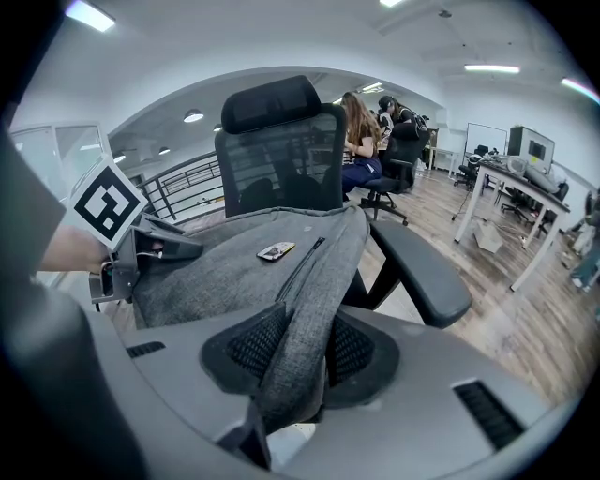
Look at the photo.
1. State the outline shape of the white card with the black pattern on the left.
The card is square.
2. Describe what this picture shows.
A wide-angle view of a bright workshop-like room shows a grey fabric bag on a black mesh-backed office chair, with people seated and tables in the background.
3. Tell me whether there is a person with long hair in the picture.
Yes, a person with long hair is sitting in the background.
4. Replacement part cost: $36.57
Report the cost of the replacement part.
$36.57
5. Depth reading at pixel (427, 292), in cm?
12.3 cm
